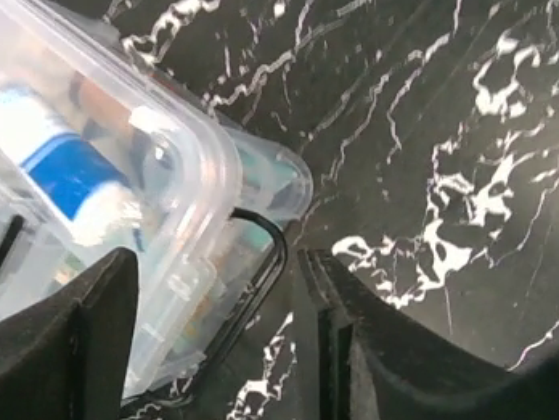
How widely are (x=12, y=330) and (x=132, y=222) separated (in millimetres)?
174

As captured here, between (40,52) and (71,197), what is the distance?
72mm

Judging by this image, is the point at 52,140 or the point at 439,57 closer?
the point at 52,140

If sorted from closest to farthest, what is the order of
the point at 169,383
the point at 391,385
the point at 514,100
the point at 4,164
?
the point at 391,385
the point at 4,164
the point at 514,100
the point at 169,383

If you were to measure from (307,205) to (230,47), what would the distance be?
0.11m

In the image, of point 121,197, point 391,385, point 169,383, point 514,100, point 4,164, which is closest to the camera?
point 391,385

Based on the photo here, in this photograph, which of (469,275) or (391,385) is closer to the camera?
(391,385)

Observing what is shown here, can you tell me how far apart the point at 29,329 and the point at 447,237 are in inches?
10.92

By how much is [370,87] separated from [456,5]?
0.06 meters

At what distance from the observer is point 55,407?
73mm

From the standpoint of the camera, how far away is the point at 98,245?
10.40 inches

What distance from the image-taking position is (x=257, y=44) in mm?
382

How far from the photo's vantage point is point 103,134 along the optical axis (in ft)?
0.88

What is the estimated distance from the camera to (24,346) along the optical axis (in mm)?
83

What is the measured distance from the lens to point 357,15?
358 millimetres

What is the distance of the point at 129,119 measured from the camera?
0.26 m

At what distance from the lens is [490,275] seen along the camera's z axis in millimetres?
330

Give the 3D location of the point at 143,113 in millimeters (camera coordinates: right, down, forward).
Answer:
(-56, -40, 257)

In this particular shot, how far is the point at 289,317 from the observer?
14.62 inches

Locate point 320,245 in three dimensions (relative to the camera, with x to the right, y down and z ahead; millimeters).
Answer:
(23, 20, 365)

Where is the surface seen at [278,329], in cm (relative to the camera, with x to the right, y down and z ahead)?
(-0.1, 6.9, 37.4)

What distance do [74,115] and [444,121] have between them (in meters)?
0.19
